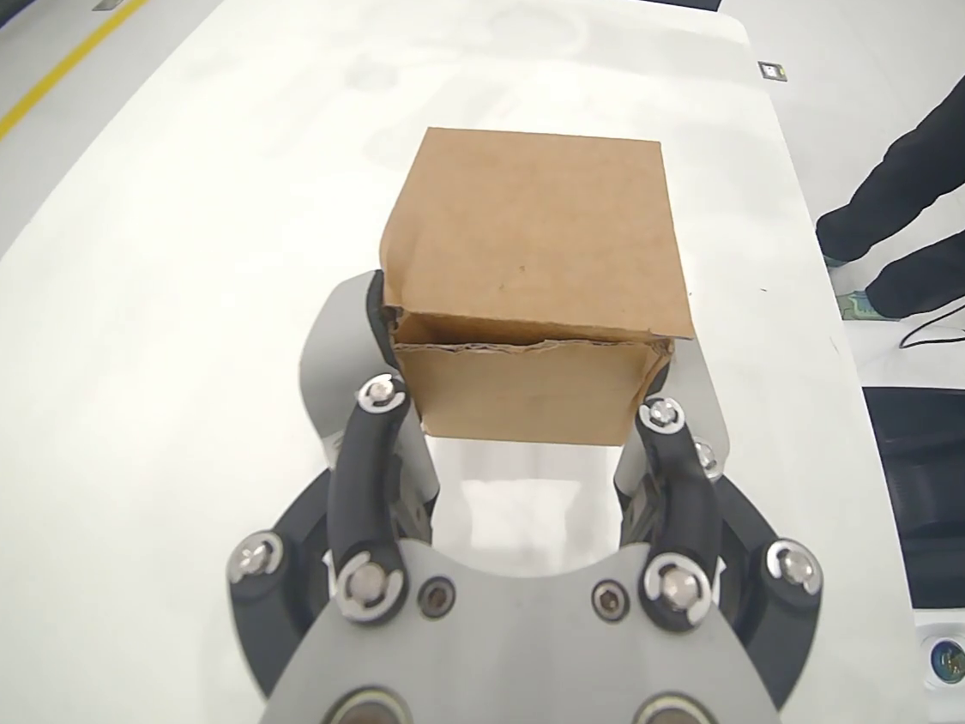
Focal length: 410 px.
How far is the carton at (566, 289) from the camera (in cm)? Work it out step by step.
Real size ≈ 7.9 cm
Opposite edges: (384, 279), (687, 296)
Size in the image = √((687 - 384)² + (296 - 279)²) = 303 px
Distance = focal length × real size / size in the image = 410 × 7.9 / 303 = 10.7 cm
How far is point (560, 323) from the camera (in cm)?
9.8
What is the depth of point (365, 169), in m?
0.32
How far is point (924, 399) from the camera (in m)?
0.60
